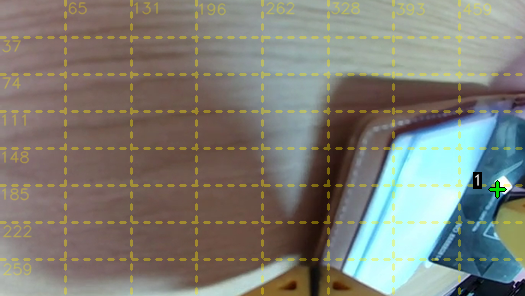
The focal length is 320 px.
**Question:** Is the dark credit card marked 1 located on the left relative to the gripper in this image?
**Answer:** no

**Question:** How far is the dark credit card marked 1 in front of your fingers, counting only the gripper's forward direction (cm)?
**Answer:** about 3.4 cm

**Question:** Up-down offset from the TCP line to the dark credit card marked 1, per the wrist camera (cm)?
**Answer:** up by 0.3 cm

